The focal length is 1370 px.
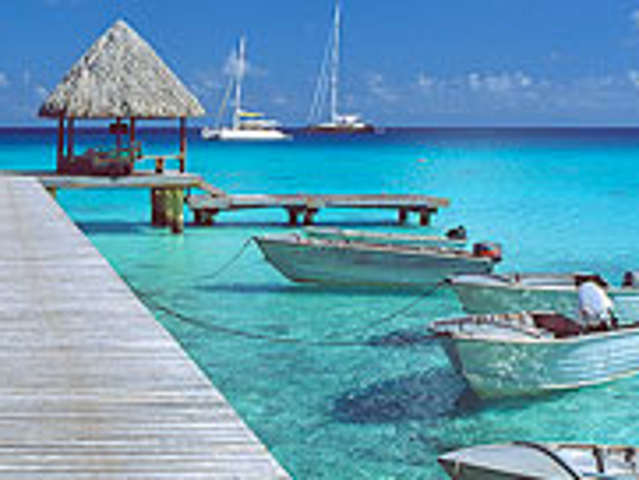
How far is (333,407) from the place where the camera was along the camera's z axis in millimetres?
12309

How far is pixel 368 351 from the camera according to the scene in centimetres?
1510

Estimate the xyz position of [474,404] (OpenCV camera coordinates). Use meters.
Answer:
(1.20, 1.41, 12.54)

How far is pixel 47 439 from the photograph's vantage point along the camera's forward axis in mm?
7453

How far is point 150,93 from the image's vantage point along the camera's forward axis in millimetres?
33801

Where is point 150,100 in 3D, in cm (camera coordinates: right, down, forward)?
(-430, -342, 3359)

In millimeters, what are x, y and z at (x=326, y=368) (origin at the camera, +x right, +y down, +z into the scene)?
(-44, 1280, 14097)

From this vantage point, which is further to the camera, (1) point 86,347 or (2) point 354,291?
(2) point 354,291

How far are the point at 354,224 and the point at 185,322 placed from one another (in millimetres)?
20754

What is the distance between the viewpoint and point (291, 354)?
14.9m

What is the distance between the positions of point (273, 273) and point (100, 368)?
1376cm

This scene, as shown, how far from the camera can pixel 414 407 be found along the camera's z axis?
12.4 meters

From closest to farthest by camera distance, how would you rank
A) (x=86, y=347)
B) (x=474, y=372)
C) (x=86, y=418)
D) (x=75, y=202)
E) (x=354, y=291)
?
(x=86, y=418), (x=86, y=347), (x=474, y=372), (x=354, y=291), (x=75, y=202)

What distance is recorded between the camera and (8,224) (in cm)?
2057

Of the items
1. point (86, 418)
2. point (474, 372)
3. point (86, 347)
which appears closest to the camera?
point (86, 418)

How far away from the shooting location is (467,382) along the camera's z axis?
12626 millimetres

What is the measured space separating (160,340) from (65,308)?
1.92 metres

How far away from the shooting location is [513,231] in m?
35.4

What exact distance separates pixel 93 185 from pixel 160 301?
44.0 feet

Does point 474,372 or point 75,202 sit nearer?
point 474,372

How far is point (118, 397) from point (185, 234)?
22665 mm

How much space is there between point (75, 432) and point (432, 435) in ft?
14.3
